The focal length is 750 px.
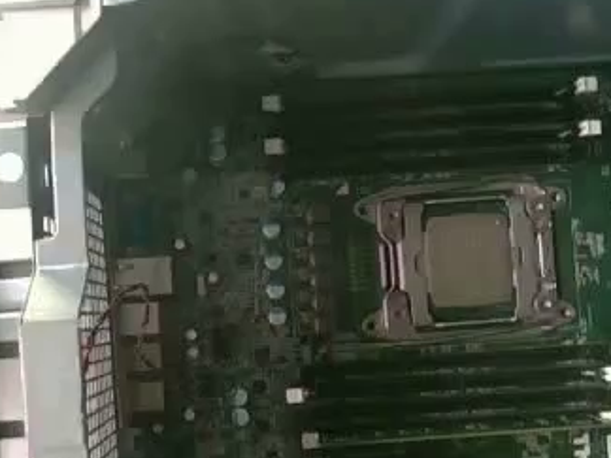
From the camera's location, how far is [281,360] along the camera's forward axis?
351 mm

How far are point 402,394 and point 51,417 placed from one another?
0.634 feet

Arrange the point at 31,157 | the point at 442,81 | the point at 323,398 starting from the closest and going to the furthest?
the point at 31,157 → the point at 323,398 → the point at 442,81

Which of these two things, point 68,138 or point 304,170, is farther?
point 304,170

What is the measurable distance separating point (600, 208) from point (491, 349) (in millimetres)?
88

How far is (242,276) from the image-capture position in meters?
0.356

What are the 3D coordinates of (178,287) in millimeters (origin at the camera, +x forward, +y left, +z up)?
(352, 60, -28)

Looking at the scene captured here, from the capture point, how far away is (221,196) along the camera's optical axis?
1.180 feet

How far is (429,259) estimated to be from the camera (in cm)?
35.5

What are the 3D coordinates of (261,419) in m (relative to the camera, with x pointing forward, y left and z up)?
(0.348, 0.021, -0.090)

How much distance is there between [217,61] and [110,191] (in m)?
0.074

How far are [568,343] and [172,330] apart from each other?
0.622 feet

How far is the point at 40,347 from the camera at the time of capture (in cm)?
20.0

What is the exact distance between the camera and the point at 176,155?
1.185 feet

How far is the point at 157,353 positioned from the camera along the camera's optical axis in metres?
0.336

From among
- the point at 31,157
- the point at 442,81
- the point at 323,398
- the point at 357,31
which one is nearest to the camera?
the point at 31,157

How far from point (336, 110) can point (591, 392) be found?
18.2 cm

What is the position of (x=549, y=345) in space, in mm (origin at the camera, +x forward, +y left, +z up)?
(358, -117, -56)

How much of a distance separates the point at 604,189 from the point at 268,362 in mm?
183

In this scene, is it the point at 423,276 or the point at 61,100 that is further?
the point at 423,276

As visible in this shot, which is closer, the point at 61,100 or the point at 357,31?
the point at 61,100

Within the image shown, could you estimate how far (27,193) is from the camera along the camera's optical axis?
0.221m

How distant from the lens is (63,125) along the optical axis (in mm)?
223
